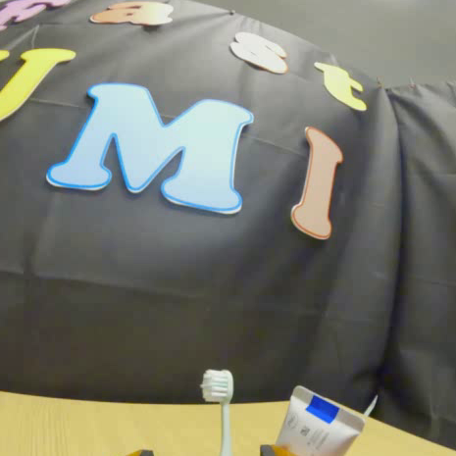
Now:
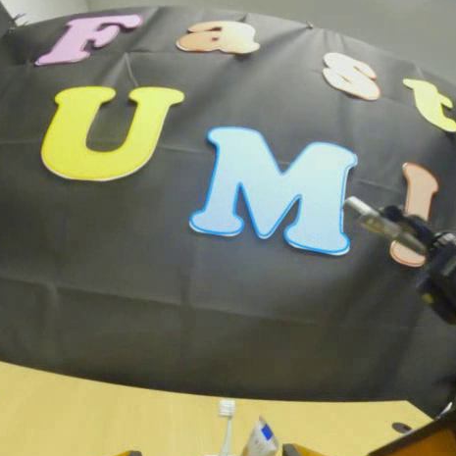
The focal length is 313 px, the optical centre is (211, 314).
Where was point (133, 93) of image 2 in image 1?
[26, 54]
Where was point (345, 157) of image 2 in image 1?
[240, 114]
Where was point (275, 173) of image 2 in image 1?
[156, 125]
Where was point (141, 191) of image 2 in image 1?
[2, 145]
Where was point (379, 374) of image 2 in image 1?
[287, 368]
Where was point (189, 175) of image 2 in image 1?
[60, 127]
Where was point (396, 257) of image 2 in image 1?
[298, 224]
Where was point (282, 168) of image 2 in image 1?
[166, 121]
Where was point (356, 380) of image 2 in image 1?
[260, 373]
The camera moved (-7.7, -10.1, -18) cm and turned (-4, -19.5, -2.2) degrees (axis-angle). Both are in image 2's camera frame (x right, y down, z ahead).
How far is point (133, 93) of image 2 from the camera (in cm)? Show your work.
In image 1: (26, 54)
Lens distortion: too large to triangulate
Depth by eye ≈ 63.7 cm
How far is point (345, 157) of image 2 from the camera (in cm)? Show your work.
In image 1: (240, 114)
Lens distortion: too large to triangulate
Depth by eye ≈ 73.4 cm
